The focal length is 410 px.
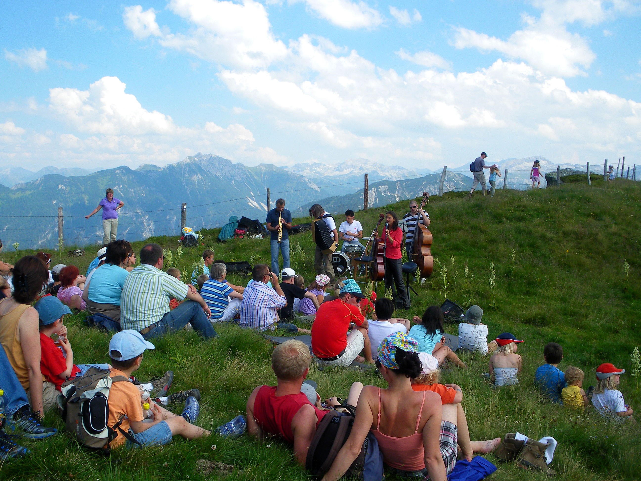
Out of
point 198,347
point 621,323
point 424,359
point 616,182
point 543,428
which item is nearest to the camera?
point 424,359

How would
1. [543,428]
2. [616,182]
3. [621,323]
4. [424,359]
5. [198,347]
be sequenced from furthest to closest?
1. [616,182]
2. [621,323]
3. [198,347]
4. [543,428]
5. [424,359]

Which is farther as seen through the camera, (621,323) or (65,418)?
(621,323)

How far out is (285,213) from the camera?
33.7 ft

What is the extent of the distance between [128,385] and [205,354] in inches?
70.1

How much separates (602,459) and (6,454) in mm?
4285

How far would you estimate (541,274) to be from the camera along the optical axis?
34.3ft

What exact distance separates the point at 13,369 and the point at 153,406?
970 millimetres

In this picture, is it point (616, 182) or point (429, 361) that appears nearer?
point (429, 361)

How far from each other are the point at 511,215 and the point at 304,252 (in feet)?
22.8

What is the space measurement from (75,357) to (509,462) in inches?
158

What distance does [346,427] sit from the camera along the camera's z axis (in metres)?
2.69

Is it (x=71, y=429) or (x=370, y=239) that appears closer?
(x=71, y=429)

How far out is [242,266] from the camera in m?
10.2

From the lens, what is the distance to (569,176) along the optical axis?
77.5 feet

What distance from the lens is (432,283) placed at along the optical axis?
9797mm

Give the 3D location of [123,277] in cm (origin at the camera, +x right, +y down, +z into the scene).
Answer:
(-243, 46, 511)

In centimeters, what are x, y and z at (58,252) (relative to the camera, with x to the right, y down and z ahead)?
(-739, 34, 1170)

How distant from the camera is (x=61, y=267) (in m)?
7.51

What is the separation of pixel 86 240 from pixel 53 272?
10.5m

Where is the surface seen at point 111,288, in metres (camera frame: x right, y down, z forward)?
(-2.57, 0.60, 5.10)

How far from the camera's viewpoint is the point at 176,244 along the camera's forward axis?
14.1 meters

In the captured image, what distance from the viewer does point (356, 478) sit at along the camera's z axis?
2.64m
